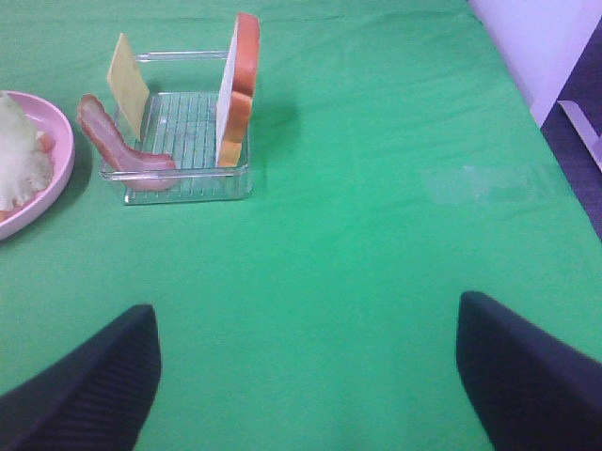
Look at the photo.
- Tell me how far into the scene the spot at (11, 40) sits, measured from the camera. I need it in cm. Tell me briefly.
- Somewhere near 61.9 cm.
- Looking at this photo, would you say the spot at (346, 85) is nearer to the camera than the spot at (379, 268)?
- No
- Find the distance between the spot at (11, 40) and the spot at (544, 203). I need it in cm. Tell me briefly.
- My estimate is 66.9 cm.
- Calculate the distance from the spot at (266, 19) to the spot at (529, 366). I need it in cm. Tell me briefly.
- About 65.7 cm, straight-line.
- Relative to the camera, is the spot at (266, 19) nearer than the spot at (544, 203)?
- No
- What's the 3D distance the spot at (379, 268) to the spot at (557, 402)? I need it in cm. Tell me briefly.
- Straight line: 33.6 cm.
